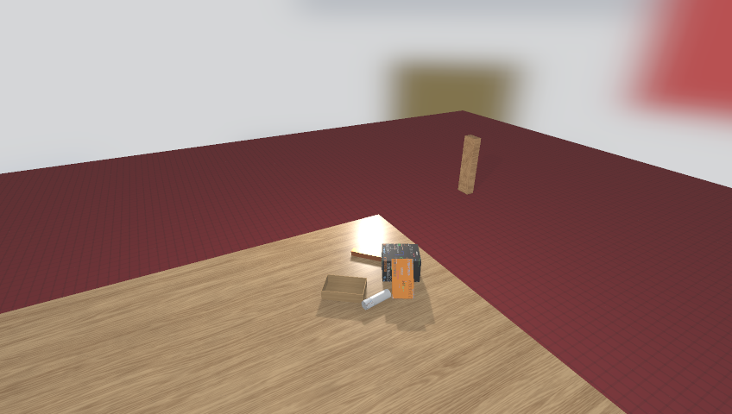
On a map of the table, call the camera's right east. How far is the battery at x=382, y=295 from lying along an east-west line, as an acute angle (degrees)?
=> 37 deg
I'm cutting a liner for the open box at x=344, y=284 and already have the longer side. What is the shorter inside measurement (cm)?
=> 5.9 cm
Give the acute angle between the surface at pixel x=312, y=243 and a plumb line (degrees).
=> 90 deg
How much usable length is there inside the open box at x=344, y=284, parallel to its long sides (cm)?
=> 9.4 cm
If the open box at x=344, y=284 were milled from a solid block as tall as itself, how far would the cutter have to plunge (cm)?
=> 2.3 cm
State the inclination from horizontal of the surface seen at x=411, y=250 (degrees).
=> 0 deg
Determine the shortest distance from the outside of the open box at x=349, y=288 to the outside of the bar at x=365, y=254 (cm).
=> 10.8 cm
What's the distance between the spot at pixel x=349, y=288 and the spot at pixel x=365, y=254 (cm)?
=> 13.3 cm
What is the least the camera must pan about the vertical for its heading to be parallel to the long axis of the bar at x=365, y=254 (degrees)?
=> 71 deg
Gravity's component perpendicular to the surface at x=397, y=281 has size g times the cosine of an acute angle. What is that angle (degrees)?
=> 45 deg
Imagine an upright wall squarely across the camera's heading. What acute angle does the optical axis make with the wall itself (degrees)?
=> 63 deg
